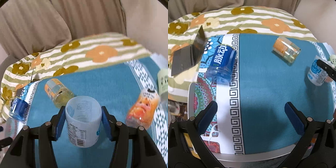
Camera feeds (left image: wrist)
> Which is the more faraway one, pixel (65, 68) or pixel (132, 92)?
pixel (65, 68)
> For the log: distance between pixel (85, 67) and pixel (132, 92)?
45.4 cm
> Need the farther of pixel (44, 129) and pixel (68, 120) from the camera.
pixel (68, 120)
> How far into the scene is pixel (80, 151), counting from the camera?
13.1 cm
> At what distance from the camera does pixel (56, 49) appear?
95.4 cm
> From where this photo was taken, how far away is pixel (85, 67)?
59.8 cm
